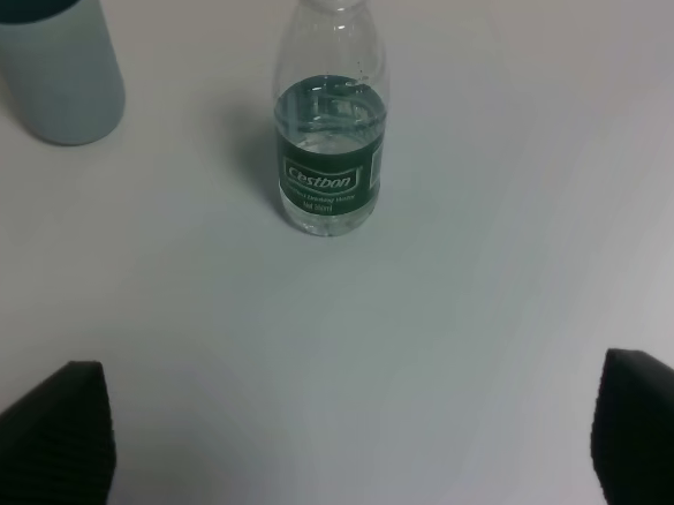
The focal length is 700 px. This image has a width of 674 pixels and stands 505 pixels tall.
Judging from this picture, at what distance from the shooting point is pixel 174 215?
0.430 meters

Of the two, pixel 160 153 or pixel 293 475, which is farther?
pixel 160 153

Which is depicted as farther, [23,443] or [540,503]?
[540,503]

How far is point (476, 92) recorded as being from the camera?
507mm

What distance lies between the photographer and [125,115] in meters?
0.477

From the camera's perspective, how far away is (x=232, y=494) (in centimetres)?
33.5

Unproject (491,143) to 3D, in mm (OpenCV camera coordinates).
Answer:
(105, -74, 477)

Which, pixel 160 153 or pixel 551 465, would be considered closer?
pixel 551 465

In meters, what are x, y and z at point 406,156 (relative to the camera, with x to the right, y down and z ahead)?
(0.046, -0.064, 0.468)

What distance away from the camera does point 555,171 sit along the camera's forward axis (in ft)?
1.526

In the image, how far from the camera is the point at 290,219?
432 mm

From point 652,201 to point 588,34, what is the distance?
170 mm

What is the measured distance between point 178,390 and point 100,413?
0.258m

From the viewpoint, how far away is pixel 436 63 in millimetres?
523

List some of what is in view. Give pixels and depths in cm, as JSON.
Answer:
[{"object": "cup", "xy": [51, 68], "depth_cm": 39.8}, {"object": "bottle", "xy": [330, 143], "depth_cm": 35.2}]

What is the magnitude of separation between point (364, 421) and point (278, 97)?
6.68 inches

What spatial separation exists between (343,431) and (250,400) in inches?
1.98

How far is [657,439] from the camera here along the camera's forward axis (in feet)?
0.335
